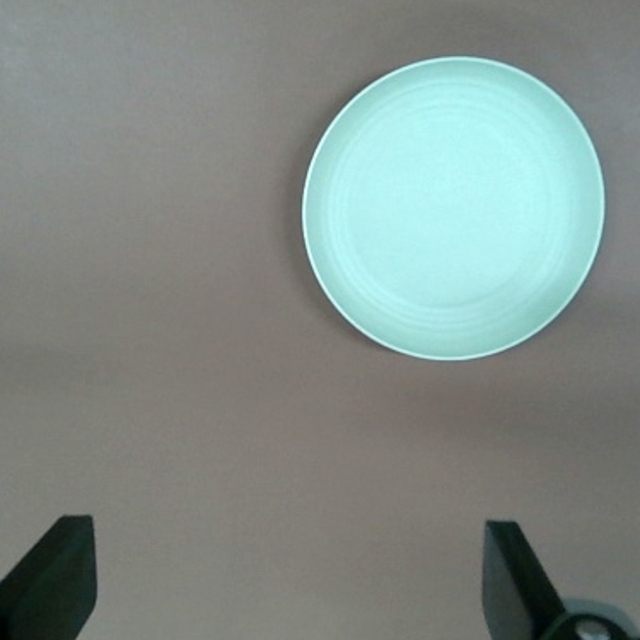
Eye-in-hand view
the green plate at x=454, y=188 from gripper fingertips: 15.2 inches
